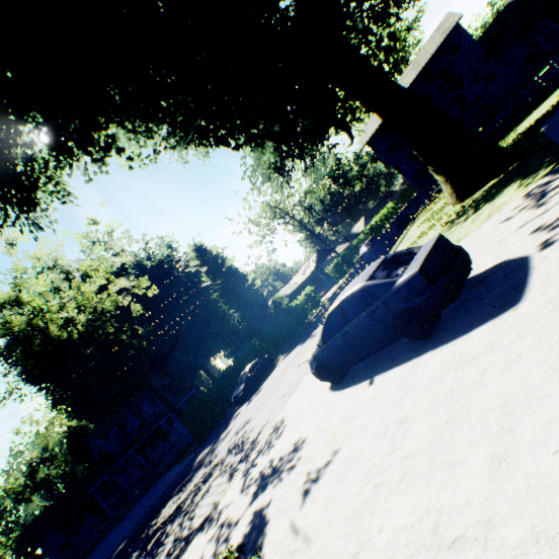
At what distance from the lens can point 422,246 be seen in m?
6.85

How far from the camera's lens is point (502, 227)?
26.0 feet

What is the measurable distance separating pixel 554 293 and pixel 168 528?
13.3 m

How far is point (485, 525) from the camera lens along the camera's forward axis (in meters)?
2.52

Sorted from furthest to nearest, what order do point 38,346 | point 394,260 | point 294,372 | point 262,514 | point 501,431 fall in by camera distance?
point 38,346
point 294,372
point 394,260
point 262,514
point 501,431

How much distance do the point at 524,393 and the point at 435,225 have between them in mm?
14592

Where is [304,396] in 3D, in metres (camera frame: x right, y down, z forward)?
(0.78, 3.82, 10.47)

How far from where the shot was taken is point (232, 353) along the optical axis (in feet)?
232

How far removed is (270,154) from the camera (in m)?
19.8

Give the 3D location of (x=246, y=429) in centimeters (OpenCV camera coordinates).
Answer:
(-148, 664, 1399)

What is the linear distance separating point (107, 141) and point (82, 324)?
1707cm

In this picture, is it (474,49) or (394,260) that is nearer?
(394,260)

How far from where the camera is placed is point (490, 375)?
3.93m

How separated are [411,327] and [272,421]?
6.90 m

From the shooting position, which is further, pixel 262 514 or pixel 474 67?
pixel 474 67

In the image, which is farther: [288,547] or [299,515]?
[299,515]

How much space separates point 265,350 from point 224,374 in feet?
18.8

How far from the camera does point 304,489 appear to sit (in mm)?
5337

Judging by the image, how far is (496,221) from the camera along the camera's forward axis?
343 inches

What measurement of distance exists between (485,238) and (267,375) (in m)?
20.9

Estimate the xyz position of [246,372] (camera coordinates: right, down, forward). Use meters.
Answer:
(-2.64, 7.30, 25.08)

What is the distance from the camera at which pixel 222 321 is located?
73805mm

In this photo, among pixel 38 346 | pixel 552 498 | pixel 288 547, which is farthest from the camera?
pixel 38 346
